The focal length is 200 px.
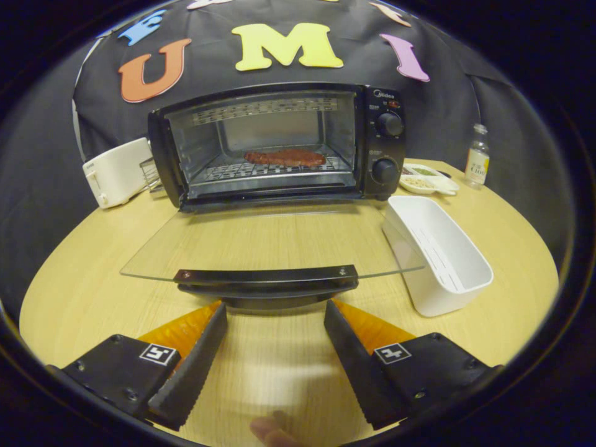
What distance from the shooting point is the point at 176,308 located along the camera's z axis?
0.141m

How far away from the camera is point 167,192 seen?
0.816 ft

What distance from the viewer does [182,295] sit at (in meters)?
0.156

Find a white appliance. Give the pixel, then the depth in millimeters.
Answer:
[117,172], 312 millimeters

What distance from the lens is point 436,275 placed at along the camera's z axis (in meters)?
0.119

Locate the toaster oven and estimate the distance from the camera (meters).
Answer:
(278, 143), 0.428 meters

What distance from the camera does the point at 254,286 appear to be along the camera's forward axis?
12.8cm

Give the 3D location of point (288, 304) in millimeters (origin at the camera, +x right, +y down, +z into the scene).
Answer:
(-6, 70, 139)

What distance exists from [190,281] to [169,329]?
0.156 feet

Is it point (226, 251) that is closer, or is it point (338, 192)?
point (226, 251)

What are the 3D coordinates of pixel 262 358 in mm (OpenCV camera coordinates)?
(-21, 109, 107)

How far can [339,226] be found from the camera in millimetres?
246

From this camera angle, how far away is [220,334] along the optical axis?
0.110 metres

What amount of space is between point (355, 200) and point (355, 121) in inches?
5.45

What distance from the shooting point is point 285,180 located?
0.283m

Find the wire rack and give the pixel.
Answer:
(272, 171)

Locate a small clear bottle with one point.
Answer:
(477,156)

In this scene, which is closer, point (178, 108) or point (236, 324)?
point (236, 324)

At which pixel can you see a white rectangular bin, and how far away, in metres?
(436,251), 0.181 metres

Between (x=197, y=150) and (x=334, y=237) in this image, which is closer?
(x=334, y=237)

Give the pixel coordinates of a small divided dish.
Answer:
(429, 180)

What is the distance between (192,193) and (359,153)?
0.807 feet

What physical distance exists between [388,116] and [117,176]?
22.12 inches
